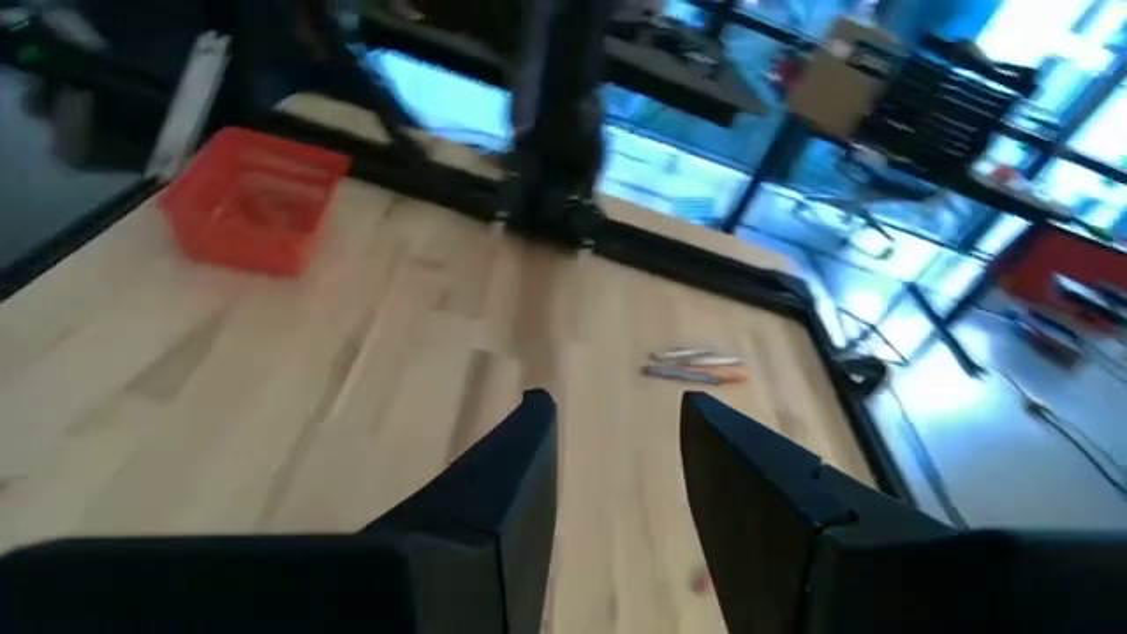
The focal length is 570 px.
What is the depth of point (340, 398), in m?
0.420
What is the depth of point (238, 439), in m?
0.367
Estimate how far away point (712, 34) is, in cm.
126.6
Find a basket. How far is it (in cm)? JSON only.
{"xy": [243, 203], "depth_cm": 54.0}
